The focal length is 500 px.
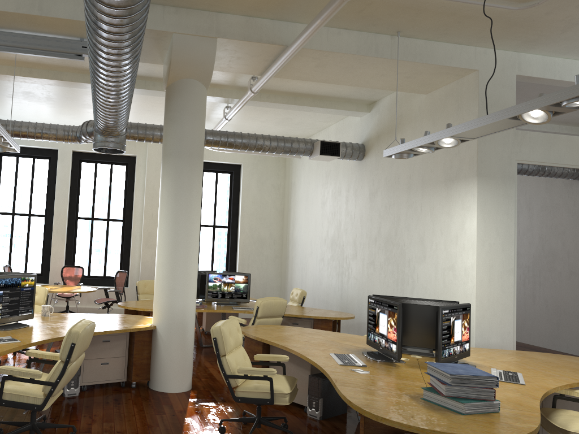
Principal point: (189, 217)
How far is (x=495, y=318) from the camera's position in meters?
6.22

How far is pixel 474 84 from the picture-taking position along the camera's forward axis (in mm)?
6442

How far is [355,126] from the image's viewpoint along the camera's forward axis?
31.2ft

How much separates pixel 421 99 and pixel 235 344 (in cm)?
514

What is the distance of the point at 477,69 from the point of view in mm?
6382

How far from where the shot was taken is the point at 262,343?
5.71 m

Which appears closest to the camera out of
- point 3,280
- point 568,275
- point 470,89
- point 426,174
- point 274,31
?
point 3,280

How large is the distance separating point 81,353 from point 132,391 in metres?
1.91

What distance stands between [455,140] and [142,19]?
330cm

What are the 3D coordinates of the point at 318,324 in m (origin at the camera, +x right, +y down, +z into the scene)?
(2.02, 1.69, 7.85)

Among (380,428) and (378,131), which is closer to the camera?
(380,428)

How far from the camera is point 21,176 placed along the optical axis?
17769 millimetres

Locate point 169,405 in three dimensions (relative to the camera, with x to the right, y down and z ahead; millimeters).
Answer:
(-206, 2002, 5323)

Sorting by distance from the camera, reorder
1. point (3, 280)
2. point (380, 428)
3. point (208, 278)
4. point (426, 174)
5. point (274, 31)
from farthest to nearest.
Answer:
point (208, 278) > point (426, 174) > point (274, 31) > point (3, 280) > point (380, 428)

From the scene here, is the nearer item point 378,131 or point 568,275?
point 378,131

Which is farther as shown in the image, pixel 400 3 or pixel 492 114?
pixel 400 3

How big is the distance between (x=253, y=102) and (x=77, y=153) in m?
5.43

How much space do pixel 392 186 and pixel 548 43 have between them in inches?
111

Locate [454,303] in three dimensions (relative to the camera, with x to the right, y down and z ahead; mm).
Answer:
(2611, 850, 4940)

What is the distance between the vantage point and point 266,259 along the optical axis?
1295 centimetres

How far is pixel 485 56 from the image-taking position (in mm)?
6412

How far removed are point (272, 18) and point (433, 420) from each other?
15.3 ft

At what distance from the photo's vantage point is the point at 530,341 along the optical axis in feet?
35.7
